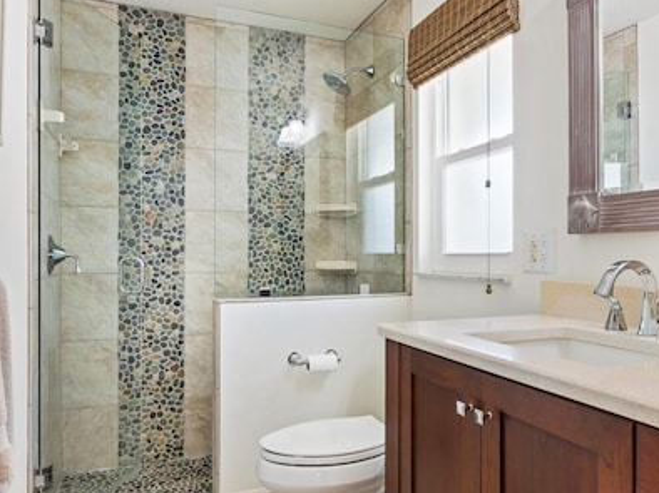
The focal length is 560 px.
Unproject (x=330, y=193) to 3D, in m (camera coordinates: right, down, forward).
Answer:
(0.01, -0.26, 2.73)

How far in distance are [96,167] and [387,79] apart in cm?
154

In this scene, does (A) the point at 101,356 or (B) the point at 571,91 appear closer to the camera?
(B) the point at 571,91

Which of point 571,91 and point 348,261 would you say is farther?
point 348,261

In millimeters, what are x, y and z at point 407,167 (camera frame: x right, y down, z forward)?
(382, -379, 2679)

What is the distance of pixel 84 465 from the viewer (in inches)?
110

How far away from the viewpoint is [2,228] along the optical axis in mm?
1662

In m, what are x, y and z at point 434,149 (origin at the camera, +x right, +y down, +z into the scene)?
(0.49, -0.45, 2.56)

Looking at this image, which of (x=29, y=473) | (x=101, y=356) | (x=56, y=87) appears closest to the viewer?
(x=29, y=473)

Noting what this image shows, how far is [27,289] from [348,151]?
1.49m

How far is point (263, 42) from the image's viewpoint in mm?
2687

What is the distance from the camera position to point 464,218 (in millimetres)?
2350

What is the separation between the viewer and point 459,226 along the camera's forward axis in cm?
239

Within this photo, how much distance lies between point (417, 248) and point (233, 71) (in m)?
1.19

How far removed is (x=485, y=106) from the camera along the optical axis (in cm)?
221

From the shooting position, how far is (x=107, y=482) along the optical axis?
2.69 meters

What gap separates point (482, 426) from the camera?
1105 millimetres

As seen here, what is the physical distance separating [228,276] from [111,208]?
0.84 metres

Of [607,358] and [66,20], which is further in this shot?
[66,20]

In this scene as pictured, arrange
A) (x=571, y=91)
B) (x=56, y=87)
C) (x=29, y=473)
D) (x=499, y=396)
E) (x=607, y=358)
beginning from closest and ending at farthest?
(x=499, y=396)
(x=607, y=358)
(x=571, y=91)
(x=29, y=473)
(x=56, y=87)

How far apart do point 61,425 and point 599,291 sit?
2313 millimetres

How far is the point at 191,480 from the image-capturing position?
275 centimetres

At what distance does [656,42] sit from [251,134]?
5.67 feet
